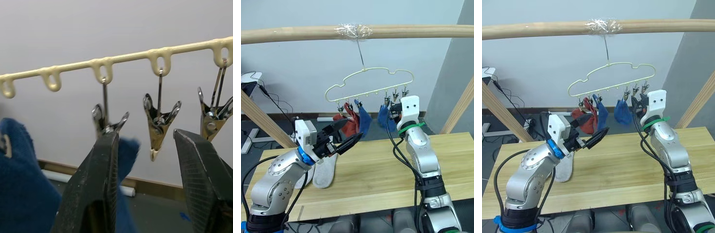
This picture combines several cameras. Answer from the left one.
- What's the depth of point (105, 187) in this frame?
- 2.5 in
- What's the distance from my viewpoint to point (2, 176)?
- 5.8 in
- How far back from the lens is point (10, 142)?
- 6.6 in
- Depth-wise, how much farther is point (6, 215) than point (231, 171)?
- 3.1 in
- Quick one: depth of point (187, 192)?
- 3.4 in
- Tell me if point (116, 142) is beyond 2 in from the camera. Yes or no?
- yes
